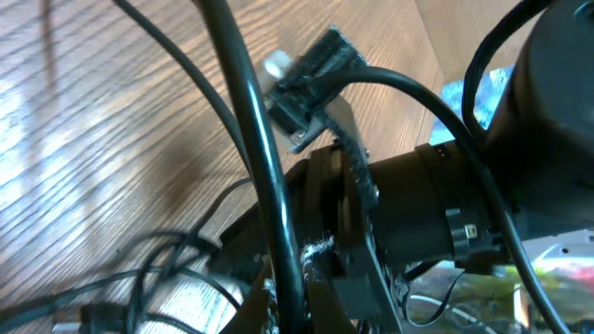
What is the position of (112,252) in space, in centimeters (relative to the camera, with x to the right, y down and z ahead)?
(-12.2, 5.6, 19.7)

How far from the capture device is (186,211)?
0.779 feet

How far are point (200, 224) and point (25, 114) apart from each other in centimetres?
13.2

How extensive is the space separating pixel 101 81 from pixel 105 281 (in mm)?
134

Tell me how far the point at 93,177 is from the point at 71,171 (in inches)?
0.48

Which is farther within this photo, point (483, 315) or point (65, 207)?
point (483, 315)

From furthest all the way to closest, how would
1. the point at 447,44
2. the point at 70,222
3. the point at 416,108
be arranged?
the point at 447,44, the point at 416,108, the point at 70,222

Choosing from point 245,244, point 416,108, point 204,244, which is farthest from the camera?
point 416,108

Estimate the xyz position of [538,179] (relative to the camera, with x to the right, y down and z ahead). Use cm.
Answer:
(8.4, 0.4, 10.4)

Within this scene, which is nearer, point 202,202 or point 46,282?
point 46,282

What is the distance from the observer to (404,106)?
1.917 feet

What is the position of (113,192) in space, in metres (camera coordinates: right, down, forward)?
(-0.124, 0.017, 0.202)

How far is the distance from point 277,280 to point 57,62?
8.27 inches

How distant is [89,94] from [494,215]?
245 mm

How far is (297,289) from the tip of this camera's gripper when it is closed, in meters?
0.03

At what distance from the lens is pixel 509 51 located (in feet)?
2.39

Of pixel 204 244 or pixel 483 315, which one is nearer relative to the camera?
pixel 204 244

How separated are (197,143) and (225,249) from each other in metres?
0.11

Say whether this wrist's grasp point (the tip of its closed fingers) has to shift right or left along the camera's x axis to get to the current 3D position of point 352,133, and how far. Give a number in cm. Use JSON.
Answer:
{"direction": "right", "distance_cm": 2.5}

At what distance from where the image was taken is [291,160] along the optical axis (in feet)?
1.10

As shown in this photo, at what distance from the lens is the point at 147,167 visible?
220 mm

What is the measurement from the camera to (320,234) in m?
0.14

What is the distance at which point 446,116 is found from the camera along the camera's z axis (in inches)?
5.36

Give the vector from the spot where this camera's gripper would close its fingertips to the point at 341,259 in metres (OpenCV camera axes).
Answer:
(0.018, 0.004, 0.027)

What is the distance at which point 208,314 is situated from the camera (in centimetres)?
23.9

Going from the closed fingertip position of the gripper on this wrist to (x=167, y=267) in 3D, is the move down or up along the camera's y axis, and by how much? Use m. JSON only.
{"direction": "down", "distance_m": 0.040}

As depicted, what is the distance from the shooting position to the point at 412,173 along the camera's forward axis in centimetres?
14.7
